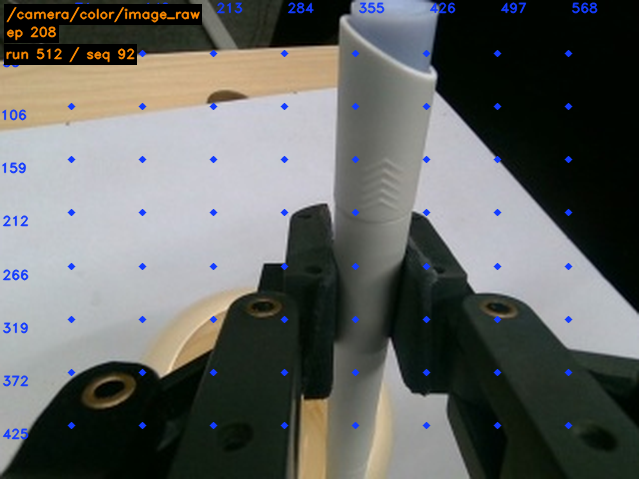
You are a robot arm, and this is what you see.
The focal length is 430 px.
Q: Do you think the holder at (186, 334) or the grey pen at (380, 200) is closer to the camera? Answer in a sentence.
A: Looking at the holder at (186, 334) and the grey pen at (380, 200), what sits nearer the lens is the grey pen.
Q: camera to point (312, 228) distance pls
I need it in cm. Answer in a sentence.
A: The depth of point (312, 228) is 10.2 cm.
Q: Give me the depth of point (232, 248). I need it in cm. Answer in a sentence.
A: From the lens, point (232, 248) is about 29.8 cm away.
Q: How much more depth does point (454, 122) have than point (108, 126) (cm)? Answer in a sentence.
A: Taking point (108, 126) as the reference, point (454, 122) is farther away by 16.5 cm.
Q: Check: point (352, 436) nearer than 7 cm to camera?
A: no
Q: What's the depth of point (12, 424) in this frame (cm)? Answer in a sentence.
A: The camera sees point (12, 424) at a depth of 20.3 cm.
